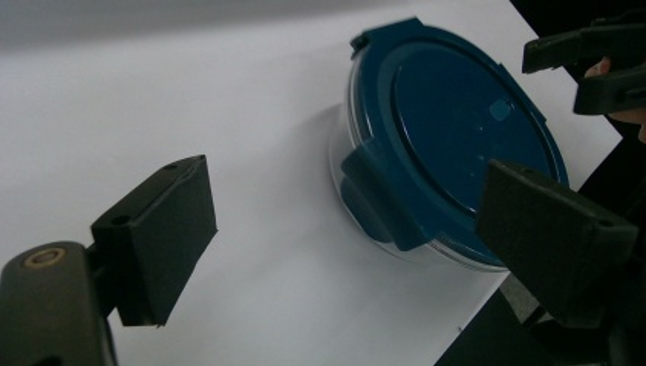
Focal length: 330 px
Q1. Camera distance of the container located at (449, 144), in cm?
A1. 16.4

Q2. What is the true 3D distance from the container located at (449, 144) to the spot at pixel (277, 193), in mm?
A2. 96

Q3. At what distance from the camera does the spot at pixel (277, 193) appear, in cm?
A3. 19.3

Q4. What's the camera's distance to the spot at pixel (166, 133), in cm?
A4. 17.8

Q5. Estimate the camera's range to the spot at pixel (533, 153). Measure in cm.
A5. 19.4

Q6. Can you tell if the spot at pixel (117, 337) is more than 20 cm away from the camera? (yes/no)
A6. no

